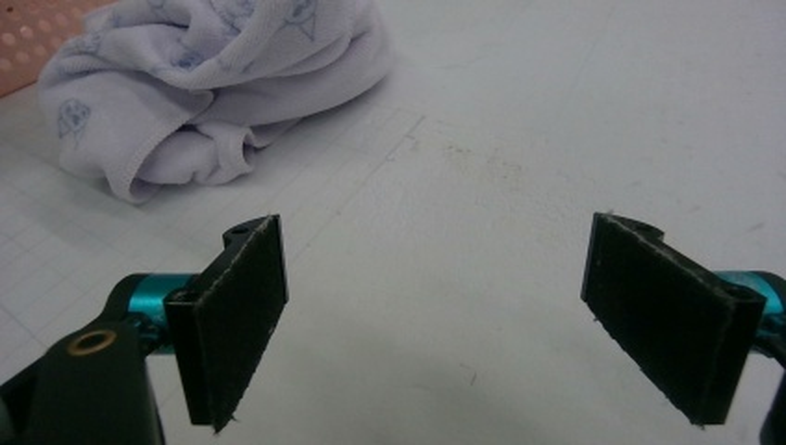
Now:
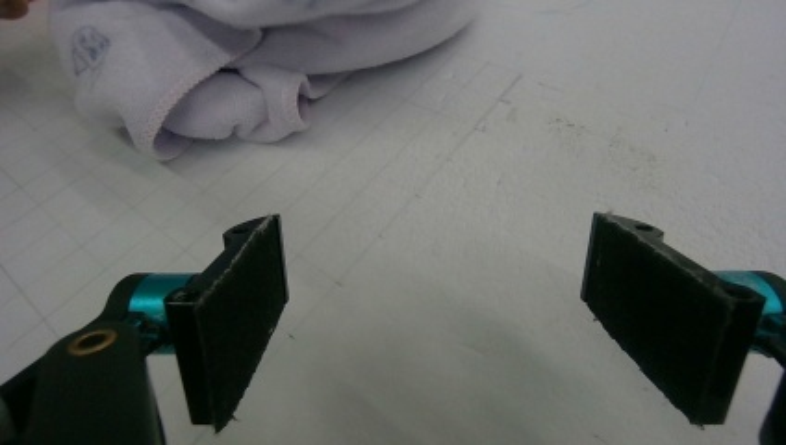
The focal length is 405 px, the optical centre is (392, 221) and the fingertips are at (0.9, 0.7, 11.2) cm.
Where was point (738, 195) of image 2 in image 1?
[579, 189]
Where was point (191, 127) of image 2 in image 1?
[159, 174]
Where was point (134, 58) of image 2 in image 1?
[112, 121]
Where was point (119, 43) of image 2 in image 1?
[99, 110]
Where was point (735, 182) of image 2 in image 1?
[577, 180]
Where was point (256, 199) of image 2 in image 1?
[211, 227]
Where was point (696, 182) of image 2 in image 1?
[549, 182]
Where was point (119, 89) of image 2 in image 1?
[100, 146]
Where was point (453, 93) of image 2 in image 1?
[370, 134]
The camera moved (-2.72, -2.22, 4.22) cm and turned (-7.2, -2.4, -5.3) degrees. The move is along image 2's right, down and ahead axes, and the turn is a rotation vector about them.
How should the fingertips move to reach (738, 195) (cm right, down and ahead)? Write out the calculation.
Match in image 1: (579, 189)
Lens distortion: small
Without the rotation = (579, 189) rotated by (7.2, 2.4, 5.3) degrees = (608, 155)
Shift in x = 608 - 738 = -130 px
Pixels from centre = 608 - 392 = 216 px
Depth = (focal length · move right - pixels from centre · move ahead) / shift = (405 · (-2.72) - 216 · 4.22) / (-130) = (-1101.6 - 911.52) / (-130) = -2013.12 / (-130) = 15.5 cm
Right of the camera ≈ 13.4 cm
Down from the camera ≈ -1.0 cm
Offset = (right, down, depth) - fingertips = (13.4, -1.0, 15.5) - (0.9, 0.7, 11.2) = (12.5, -1.7, 4.3) cm
Would the fingertips close on that exact spot? no
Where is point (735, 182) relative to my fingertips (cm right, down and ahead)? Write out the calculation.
Match in image 1: (577, 180)
Lens distortion: small
Without the rotation = (577, 180) rotated by (7.2, 2.4, 5.3) degrees = (607, 145)
Shift in x = 607 - 735 = -128 px
Pixels from centre = 607 - 392 = 215 px
Depth = (focal length · move right - pixels from centre · move ahead) / shift = (405 · (-2.72) - 215 · 4.22) / (-128) = (-1101.6 - 907.3) / (-128) = -2008.9 / (-128) = 15.7 cm
Right of the camera = (x - centre x) · depth / focal length = (735 - 392) · 15.7 / 405 = 13.3 cm
Down from the camera = (y - centre y) · depth / focal length = (182 - 221) · 15.7 / 405 = -1.5 cm
Offset = (right, down, depth) - fingertips = (13.3, -1.5, 15.7) - (0.9, 0.7, 11.2) = (12.4, -2.2, 4.5) cm
Would the fingertips close on that exact spot? no
